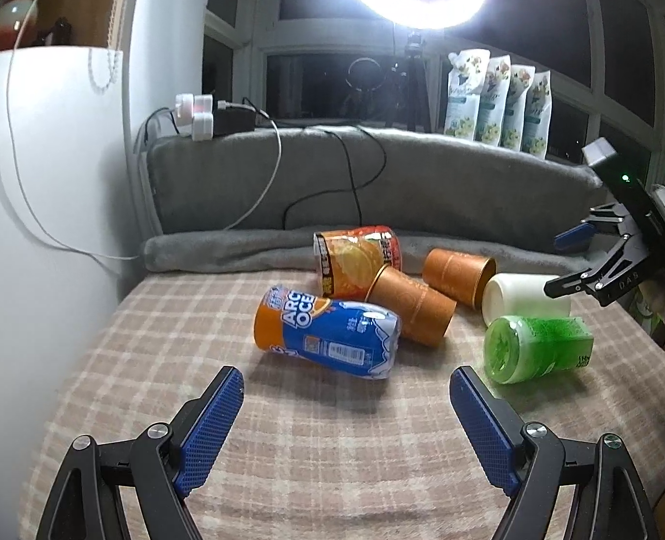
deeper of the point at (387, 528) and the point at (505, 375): the point at (505, 375)
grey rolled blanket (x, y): (255, 247)
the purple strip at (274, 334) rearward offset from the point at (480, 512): not in view
